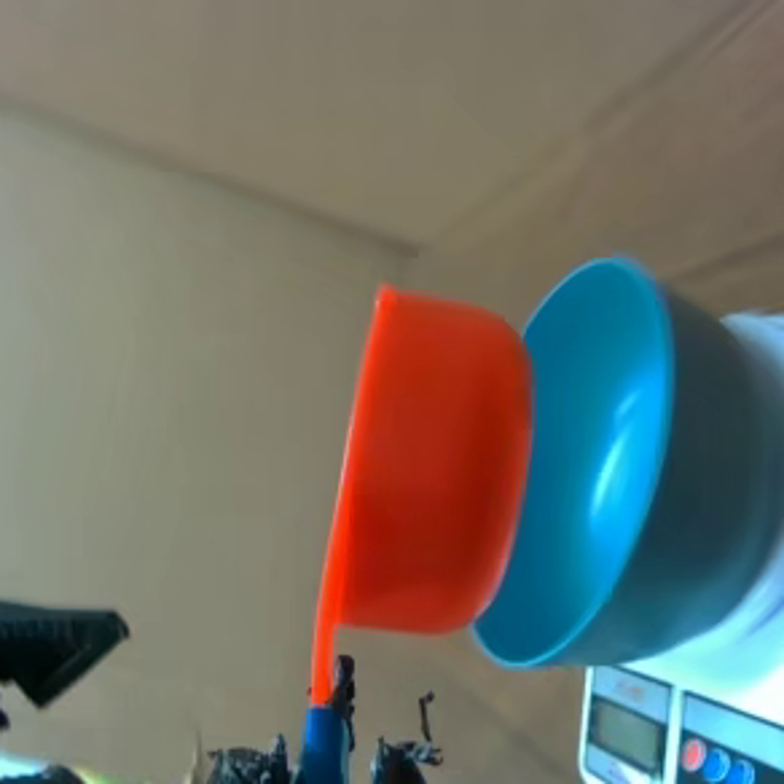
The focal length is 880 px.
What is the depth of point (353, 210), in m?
1.03
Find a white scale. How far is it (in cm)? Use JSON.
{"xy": [715, 723], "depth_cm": 33.8}
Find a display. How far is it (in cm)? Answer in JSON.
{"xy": [626, 734], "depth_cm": 39.6}
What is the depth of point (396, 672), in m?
0.77
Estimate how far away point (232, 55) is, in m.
0.75
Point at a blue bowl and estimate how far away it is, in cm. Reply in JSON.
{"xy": [656, 468], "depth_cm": 27.2}
